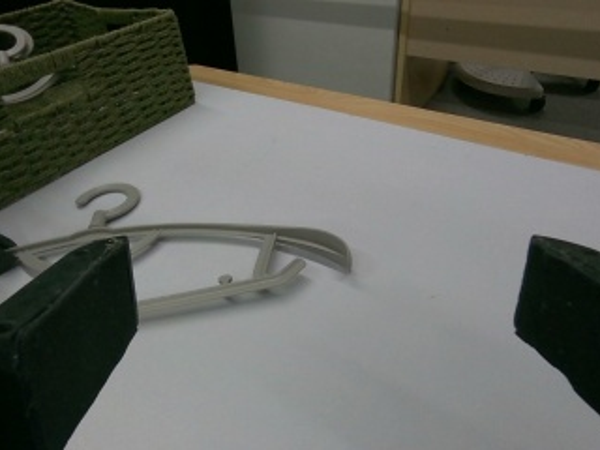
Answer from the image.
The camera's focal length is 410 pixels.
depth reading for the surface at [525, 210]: 34.9cm
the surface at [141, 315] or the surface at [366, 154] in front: the surface at [141, 315]
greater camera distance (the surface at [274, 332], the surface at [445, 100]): the surface at [445, 100]
